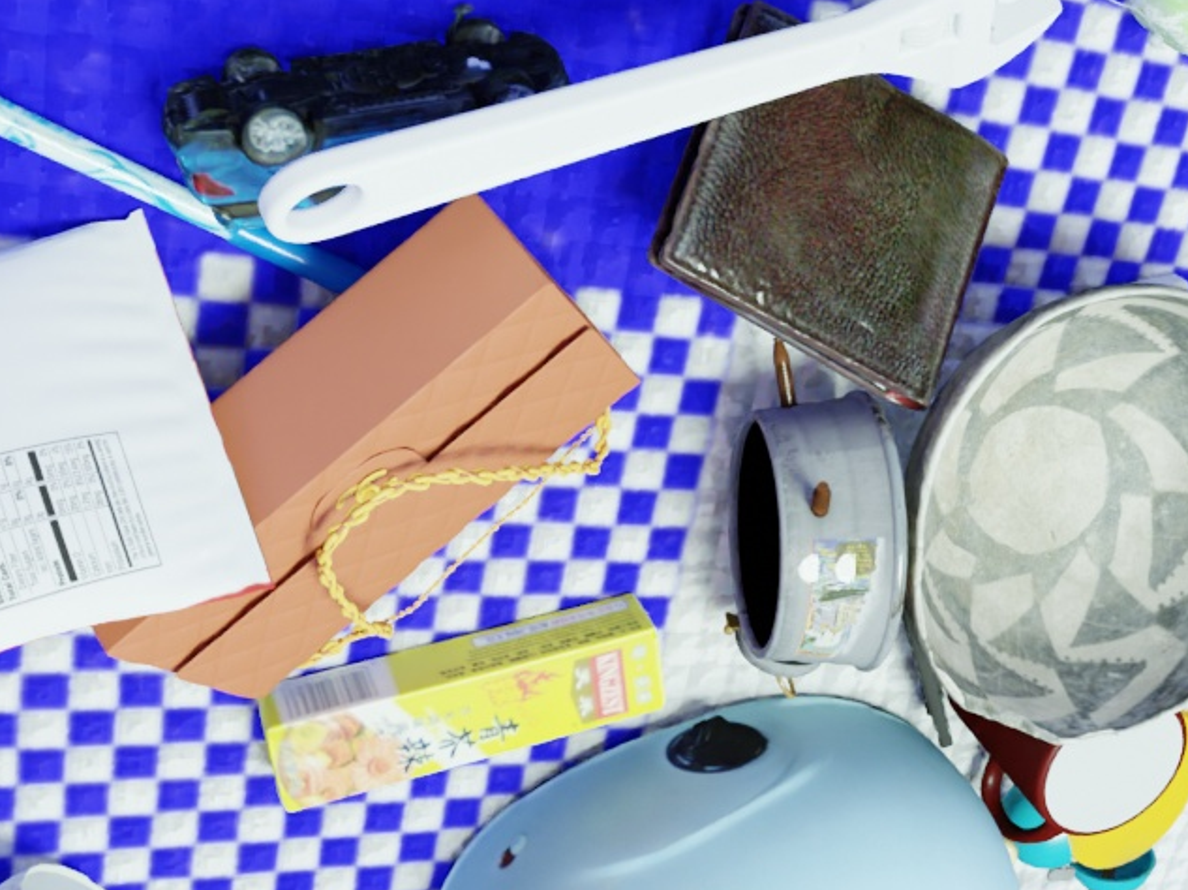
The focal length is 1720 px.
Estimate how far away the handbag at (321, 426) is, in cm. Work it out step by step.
Edge pixels: (106, 654), (552, 284)
Physical span ≈ 18.9 cm
Apparent span = √((552 − 106)² + (654 − 284)²) = 579 px
Distance = focal length × physical span / apparent span = 1720 × 18.9 / 579 = 56.1 cm
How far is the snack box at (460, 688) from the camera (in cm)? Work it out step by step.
Edge pixels: (267, 753), (658, 647)
Physical span ≈ 15.3 cm
Apparent span = √((658 − 267)² + (753 − 647)²) = 405 px
Distance = focal length × physical span / apparent span = 1720 × 15.3 / 405 = 65.0 cm
